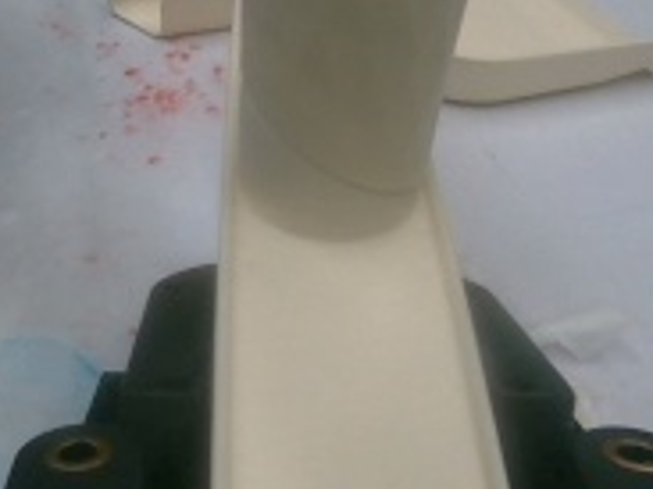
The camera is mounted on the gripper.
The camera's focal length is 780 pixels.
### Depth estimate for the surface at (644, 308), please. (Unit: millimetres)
216 mm or so.

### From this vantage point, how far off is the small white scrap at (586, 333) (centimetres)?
The depth is 20.7 cm.

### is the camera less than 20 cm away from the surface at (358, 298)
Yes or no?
yes

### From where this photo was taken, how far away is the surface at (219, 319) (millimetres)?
It's roughly 86 mm from the lens.

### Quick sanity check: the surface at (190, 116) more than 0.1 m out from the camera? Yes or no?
yes

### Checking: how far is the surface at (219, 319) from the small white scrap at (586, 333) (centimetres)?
~14.5 cm

